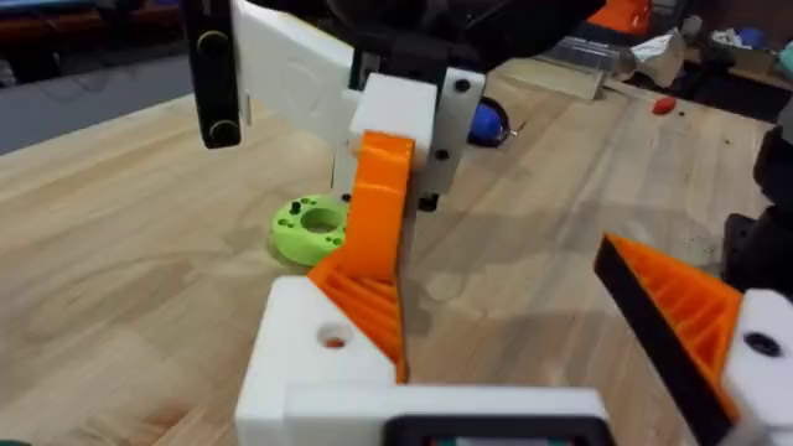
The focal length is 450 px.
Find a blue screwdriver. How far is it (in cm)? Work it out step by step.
Position in the image: (487, 120)
Edge pixels: (484, 147), (498, 103)
Span in pixels = sqrt((498 - 484)^2 + (147 - 103)^2) = 46 px
Real span ≈ 6.2 cm
Depth = focal length * real span / span in pixels = 450 * 6.2 / 46 = 60.7 cm
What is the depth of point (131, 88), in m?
1.42
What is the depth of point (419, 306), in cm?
37.9
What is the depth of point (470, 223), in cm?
47.7
